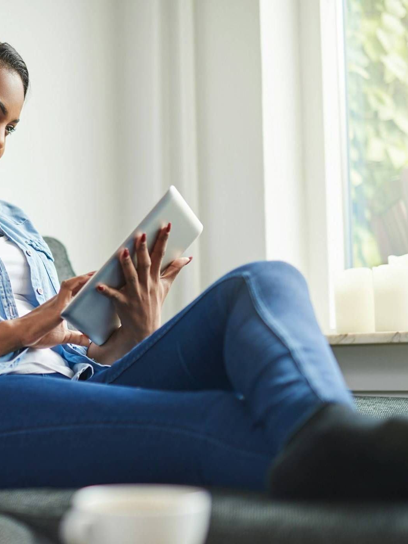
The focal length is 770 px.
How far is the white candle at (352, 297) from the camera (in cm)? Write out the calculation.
Opposite edges: (353, 268), (356, 333)
Real size ≈ 16.0 cm
Size in pixels = √((356 − 353)² + (333 − 268)²) = 65 px
Depth = focal length × real size / size in pixels = 770 × 16.0 / 65 = 189.5 cm
